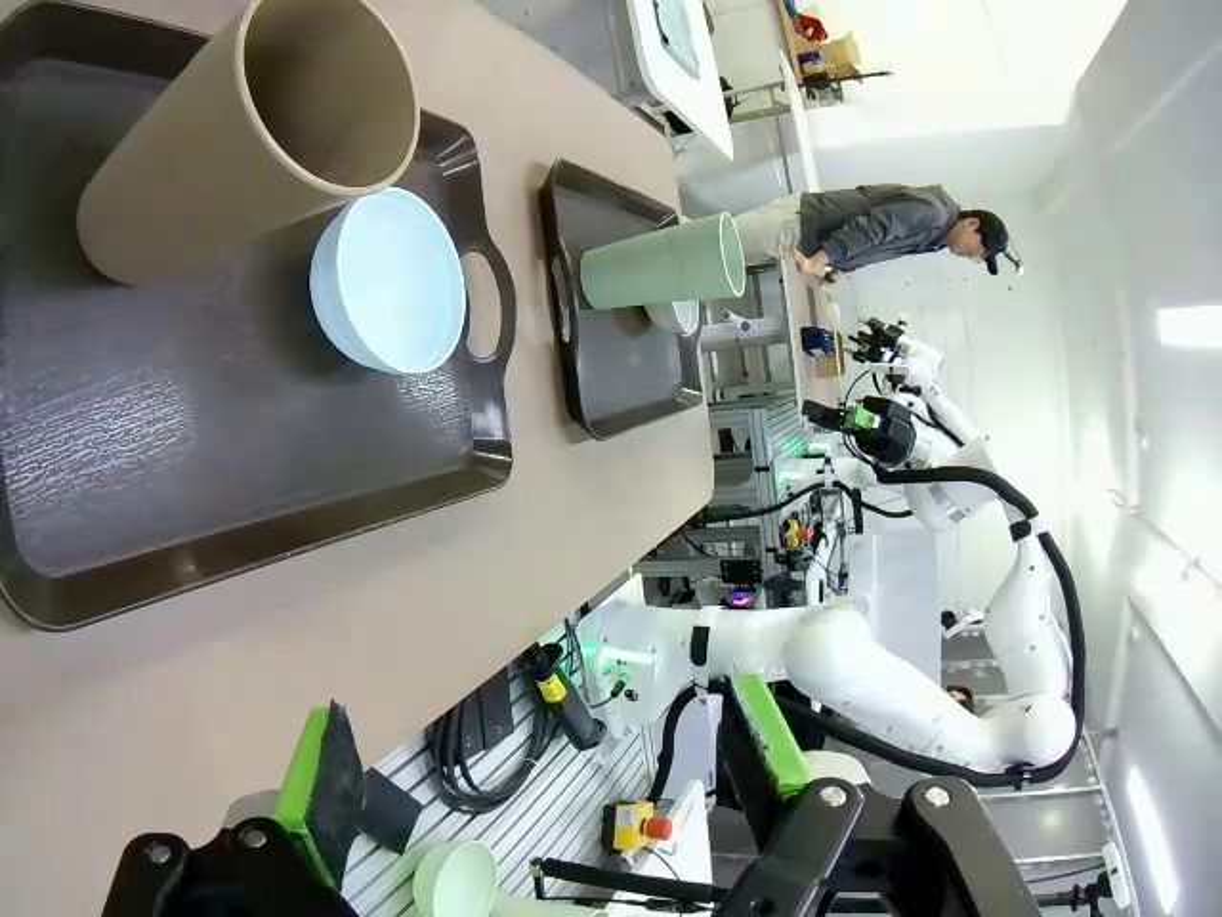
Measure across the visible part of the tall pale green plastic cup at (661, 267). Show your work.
Actual size ~ 7.2 cm
Edges: (653, 232), (670, 300)
Apparent size = sqrt((670 - 653)**2 + (300 - 232)**2) = 70 px
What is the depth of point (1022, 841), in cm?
260.1
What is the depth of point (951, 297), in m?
4.125
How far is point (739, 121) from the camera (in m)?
3.552
